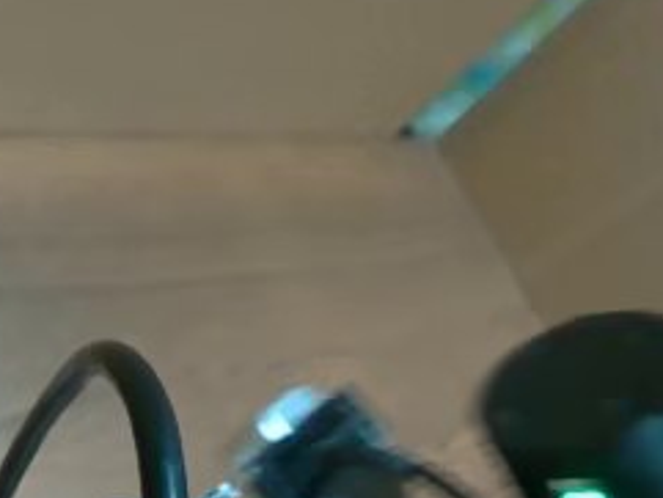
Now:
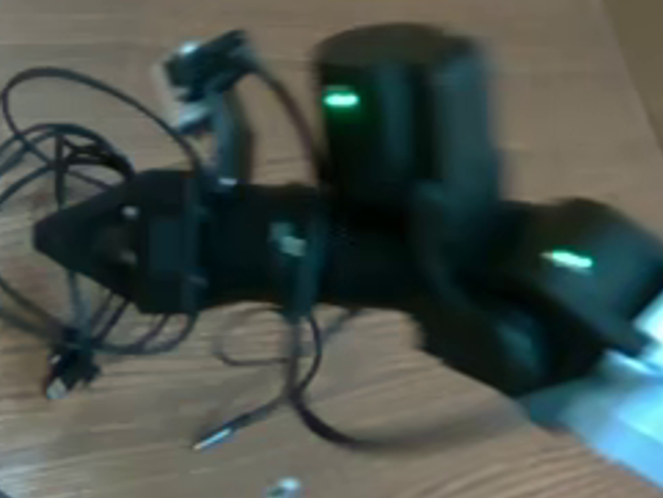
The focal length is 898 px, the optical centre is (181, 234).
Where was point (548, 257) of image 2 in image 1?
moved
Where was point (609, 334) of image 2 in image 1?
moved
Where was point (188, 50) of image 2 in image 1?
moved
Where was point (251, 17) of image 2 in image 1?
[126, 243]
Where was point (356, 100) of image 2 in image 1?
moved
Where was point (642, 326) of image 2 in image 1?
moved
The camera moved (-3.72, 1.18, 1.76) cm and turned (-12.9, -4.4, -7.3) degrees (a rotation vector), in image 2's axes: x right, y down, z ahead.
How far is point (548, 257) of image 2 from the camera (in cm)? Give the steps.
In image 1: it moved, so can't triangulate
Depth by eye ≈ 32.7 cm
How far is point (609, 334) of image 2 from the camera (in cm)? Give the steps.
In image 1: it moved, so can't triangulate
Depth by eye ≈ 31.1 cm
